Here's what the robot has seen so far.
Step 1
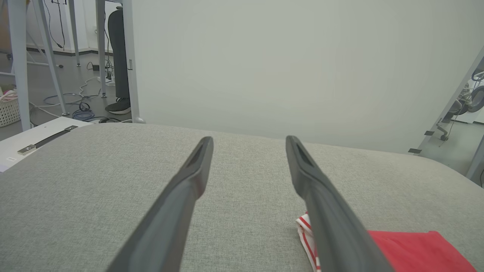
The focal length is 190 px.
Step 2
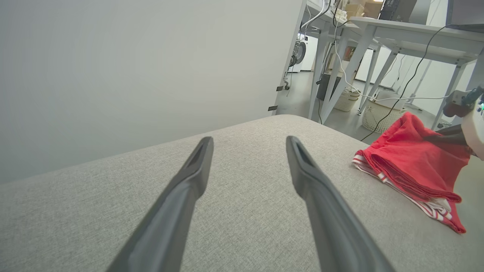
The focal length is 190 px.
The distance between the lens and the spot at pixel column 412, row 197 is 30.4 cm.
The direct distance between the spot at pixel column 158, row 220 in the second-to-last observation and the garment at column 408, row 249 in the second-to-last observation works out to 33.9 cm.
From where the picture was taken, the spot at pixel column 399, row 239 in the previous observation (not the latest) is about 24.8 cm away.
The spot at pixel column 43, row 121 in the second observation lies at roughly 35.7 cm from the camera.
